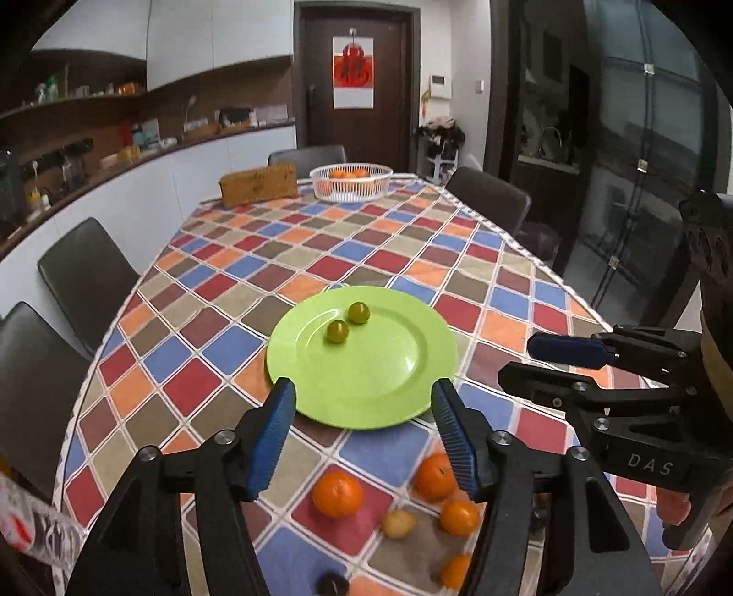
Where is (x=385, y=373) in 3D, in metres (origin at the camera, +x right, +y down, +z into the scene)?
(0.025, 0.068, 0.304)

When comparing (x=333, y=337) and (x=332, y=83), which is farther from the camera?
(x=332, y=83)

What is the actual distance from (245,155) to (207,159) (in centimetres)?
26.5

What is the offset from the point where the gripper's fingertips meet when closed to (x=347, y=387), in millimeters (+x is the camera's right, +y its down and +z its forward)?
(-17, 45, 159)

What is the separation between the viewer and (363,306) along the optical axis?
14.07 inches

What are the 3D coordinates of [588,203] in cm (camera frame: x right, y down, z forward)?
(111.1, -53.6, 98.7)

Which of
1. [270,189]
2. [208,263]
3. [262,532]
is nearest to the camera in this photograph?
[262,532]

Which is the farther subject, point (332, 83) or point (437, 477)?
point (332, 83)

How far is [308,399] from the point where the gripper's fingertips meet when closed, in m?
0.153

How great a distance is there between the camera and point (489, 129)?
1446 mm

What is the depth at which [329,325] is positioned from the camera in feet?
1.115

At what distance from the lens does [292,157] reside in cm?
108.2

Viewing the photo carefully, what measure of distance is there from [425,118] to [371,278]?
2.084 meters

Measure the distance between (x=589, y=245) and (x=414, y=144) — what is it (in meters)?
1.550

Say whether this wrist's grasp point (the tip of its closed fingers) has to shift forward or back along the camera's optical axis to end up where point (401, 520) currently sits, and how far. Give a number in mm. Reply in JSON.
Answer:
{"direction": "forward", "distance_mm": 39}

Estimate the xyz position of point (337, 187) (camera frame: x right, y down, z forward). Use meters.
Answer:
(-0.075, -0.358, 0.757)

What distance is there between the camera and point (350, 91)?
1.729 metres

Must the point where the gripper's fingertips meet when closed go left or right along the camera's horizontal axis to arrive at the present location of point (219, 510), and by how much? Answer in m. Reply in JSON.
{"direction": "left", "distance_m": 0.035}

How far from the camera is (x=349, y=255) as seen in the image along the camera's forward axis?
517 mm

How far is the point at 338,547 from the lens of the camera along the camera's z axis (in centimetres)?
16.7

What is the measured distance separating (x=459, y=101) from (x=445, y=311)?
2138mm

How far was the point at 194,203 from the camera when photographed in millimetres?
1584

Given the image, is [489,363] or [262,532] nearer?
[262,532]

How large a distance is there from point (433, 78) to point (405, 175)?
1.429 metres

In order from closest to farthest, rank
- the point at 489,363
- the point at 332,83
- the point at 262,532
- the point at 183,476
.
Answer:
1. the point at 183,476
2. the point at 262,532
3. the point at 489,363
4. the point at 332,83

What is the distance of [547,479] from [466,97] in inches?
91.27

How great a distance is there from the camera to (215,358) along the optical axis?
1.057ft
